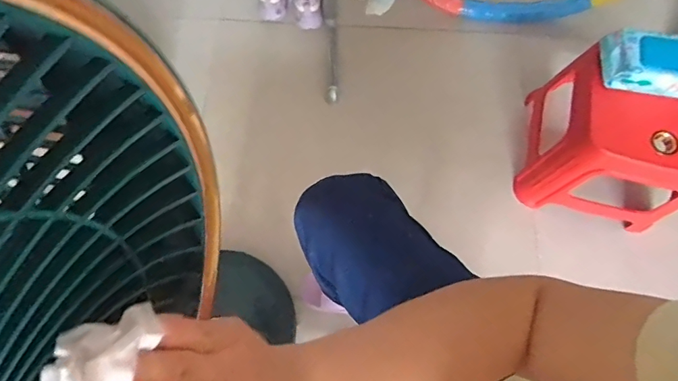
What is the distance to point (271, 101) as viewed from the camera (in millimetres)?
1433

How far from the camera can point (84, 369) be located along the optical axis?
0.127m

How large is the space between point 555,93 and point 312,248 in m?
0.730

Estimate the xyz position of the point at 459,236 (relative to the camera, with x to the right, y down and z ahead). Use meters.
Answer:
(0.362, 0.138, 1.366)

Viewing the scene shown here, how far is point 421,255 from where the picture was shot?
1.971 ft

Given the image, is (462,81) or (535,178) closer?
(535,178)

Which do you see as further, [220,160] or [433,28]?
[220,160]

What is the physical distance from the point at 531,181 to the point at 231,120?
90.7cm

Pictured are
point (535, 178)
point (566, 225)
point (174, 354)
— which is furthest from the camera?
point (566, 225)

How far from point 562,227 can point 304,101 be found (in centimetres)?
82.3

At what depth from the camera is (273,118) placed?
1.456 meters

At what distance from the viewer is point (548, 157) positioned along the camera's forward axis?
929mm

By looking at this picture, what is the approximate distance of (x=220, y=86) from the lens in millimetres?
1387

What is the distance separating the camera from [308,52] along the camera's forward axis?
133.1 cm

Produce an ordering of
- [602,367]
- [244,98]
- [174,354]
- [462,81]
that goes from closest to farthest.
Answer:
[174,354] < [602,367] < [462,81] < [244,98]

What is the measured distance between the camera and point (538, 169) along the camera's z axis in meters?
0.959

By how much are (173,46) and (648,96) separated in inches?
46.83

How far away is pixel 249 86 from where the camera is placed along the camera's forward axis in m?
1.402

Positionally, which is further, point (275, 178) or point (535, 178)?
point (275, 178)

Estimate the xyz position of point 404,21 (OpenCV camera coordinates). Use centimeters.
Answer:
(17.8, -45.8, 120.1)

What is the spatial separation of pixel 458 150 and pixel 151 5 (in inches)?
38.88

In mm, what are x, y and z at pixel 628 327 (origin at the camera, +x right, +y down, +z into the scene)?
(199, 94, 318)

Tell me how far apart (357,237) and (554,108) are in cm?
69.1
